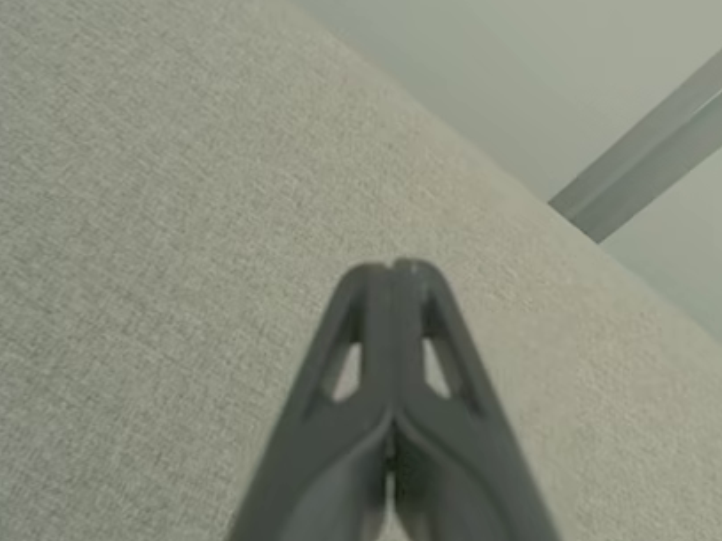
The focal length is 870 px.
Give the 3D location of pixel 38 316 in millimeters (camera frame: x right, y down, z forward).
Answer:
(-84, 12, 224)

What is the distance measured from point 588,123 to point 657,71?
7.5 cm

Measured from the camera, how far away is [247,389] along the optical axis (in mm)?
253

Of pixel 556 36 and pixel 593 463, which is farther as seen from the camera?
pixel 556 36

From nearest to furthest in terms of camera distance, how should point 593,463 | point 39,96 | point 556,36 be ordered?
point 39,96, point 593,463, point 556,36

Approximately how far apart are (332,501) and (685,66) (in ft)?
2.532

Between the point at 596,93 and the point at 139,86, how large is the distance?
0.563 m

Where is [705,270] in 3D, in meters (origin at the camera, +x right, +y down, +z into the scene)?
(0.345, -0.001, 0.876)

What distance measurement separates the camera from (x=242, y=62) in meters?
0.372

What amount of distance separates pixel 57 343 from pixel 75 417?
21mm

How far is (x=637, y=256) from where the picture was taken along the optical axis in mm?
876

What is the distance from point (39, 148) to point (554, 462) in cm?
21.3

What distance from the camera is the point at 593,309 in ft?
1.446

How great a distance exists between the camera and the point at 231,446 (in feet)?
0.783

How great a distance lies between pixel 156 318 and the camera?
24.9 centimetres

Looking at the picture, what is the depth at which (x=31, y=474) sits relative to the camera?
20.0 centimetres

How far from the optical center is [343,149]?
378mm

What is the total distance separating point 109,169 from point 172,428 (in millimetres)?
91

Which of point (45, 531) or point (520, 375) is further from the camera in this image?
point (520, 375)

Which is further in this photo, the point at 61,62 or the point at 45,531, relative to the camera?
the point at 61,62

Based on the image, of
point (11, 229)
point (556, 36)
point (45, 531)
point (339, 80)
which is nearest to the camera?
point (45, 531)

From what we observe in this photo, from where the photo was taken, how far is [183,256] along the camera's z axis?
27.0 cm

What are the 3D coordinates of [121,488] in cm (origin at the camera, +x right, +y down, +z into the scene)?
(-5.9, 5.3, 21.2)
